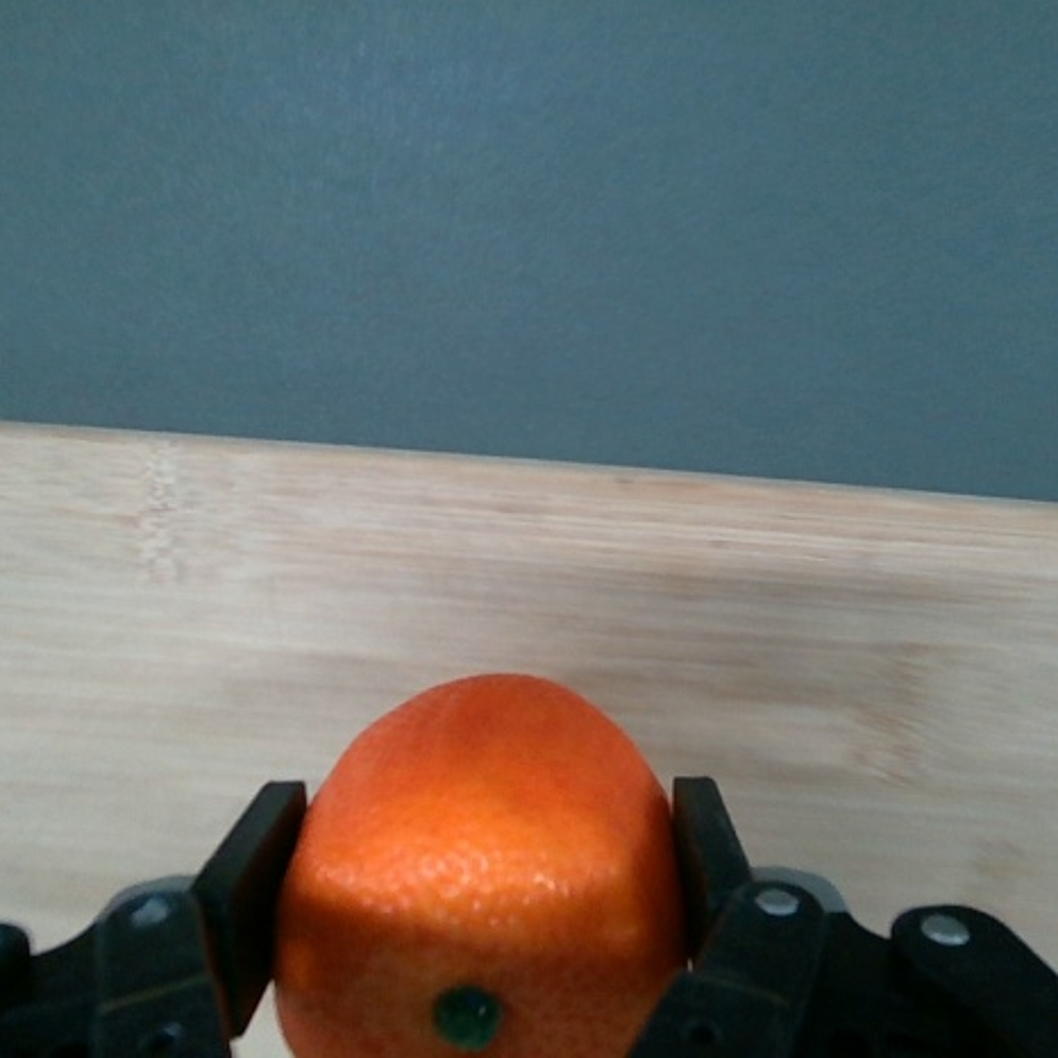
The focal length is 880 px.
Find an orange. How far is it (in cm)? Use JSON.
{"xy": [482, 900], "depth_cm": 12.6}
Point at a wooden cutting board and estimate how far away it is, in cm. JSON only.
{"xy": [89, 632], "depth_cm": 21.6}
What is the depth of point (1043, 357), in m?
0.21
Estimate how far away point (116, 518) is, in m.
0.21
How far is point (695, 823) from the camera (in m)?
0.14
